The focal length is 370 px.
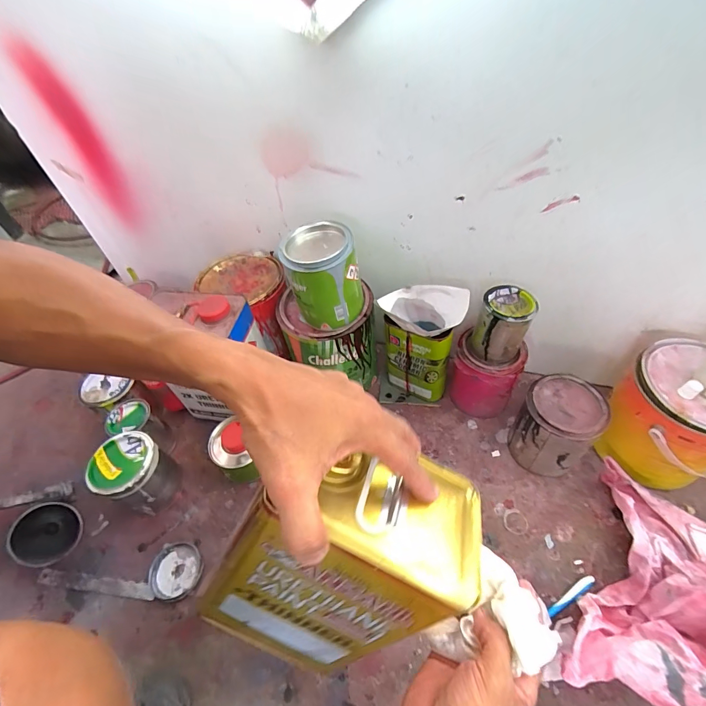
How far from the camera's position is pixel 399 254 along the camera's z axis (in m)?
0.64

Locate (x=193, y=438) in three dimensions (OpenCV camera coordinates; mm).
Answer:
(-310, 168, 723)

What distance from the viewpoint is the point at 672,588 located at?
44.5cm

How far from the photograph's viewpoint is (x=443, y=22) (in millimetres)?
387

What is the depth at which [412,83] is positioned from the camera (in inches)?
17.39

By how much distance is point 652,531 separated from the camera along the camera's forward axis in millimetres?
530

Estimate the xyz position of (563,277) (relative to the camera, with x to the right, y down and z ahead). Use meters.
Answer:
(0.321, -0.114, 0.575)

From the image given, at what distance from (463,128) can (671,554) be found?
0.62 meters

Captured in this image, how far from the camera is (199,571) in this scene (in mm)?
564

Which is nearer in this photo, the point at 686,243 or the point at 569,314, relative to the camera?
the point at 686,243

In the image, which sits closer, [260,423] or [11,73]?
[260,423]

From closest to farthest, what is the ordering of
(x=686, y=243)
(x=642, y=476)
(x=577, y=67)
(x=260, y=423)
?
(x=260, y=423) < (x=577, y=67) < (x=686, y=243) < (x=642, y=476)

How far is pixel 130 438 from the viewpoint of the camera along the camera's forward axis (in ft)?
2.00

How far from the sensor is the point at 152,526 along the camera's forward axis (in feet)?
2.04

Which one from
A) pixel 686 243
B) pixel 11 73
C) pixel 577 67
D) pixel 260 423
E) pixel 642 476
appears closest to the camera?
pixel 260 423

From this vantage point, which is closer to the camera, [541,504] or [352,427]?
[352,427]

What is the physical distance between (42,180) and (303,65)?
1.68 meters

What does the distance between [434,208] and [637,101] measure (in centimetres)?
24.4

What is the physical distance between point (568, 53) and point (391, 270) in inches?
14.05

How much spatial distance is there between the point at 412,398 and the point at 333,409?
1.691 feet

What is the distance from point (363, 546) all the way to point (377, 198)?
50.1cm

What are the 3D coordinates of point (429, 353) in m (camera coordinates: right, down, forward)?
(0.125, 0.002, 0.615)

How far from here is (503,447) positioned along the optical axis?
646 millimetres
